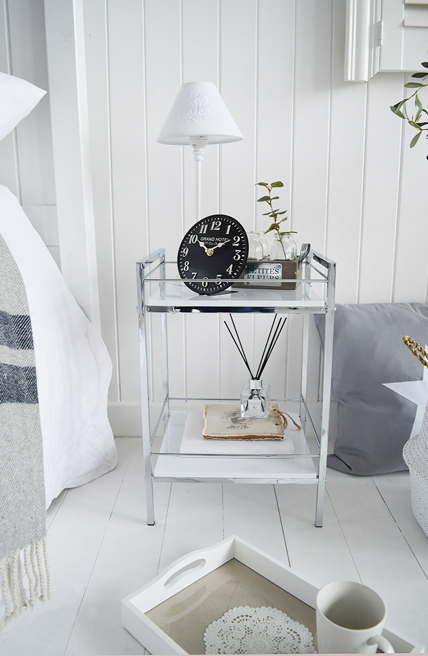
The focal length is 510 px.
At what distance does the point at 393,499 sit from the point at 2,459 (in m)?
1.06

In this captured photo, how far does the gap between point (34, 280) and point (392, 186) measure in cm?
112

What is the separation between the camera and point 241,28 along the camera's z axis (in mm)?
1521

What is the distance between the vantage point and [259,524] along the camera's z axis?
4.36 ft

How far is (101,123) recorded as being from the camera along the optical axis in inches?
62.6

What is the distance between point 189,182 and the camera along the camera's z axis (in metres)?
1.63

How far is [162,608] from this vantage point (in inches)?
39.8

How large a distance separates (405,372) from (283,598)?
0.77 meters

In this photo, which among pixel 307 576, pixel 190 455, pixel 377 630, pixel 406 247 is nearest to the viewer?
pixel 377 630

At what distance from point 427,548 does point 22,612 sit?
91cm

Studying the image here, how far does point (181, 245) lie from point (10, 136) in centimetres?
72

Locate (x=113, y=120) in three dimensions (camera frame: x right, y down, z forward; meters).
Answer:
(-0.31, -0.64, 1.59)

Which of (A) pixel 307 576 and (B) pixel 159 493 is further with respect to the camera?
(B) pixel 159 493

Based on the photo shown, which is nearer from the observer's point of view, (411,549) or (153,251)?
(411,549)

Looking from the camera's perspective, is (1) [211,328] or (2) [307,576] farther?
(1) [211,328]

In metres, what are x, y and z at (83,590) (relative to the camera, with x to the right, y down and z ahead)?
(-0.28, 0.56, 1.09)

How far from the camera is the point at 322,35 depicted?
152cm

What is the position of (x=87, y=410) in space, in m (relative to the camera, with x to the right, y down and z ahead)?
(-0.38, 0.24, 1.52)

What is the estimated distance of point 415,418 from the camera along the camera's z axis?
1.47 meters

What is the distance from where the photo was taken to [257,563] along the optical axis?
43.7 inches

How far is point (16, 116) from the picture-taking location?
1392 millimetres

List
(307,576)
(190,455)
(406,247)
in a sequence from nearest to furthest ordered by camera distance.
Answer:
(307,576), (190,455), (406,247)

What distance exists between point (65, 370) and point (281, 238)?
68 cm
